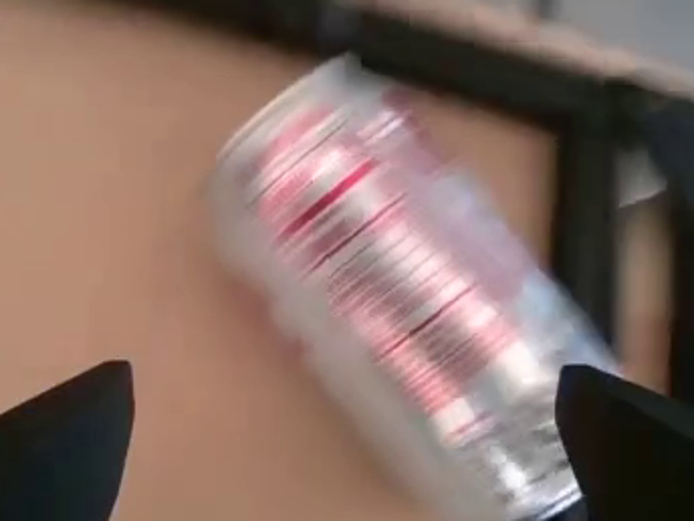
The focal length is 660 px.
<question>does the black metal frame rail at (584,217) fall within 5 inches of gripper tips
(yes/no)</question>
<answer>No.</answer>
